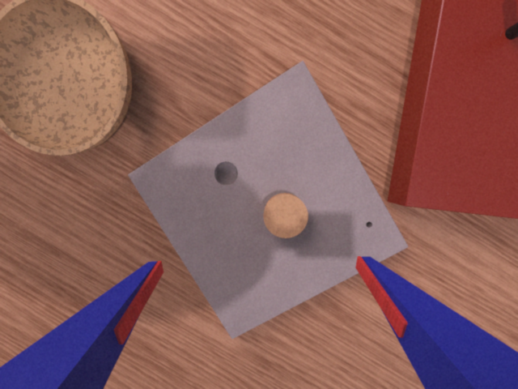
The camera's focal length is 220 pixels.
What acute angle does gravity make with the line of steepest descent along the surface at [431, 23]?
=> Roughly 0 degrees
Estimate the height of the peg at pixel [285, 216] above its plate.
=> Roughly 1 centimetre
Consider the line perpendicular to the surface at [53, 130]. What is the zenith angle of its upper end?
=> Roughly 0 degrees
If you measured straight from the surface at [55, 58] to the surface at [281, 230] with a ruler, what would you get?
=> Roughly 20 centimetres
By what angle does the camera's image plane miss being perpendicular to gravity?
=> Roughly 7 degrees
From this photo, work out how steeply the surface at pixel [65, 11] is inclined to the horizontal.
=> Roughly 57 degrees
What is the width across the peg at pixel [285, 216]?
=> Roughly 3 centimetres
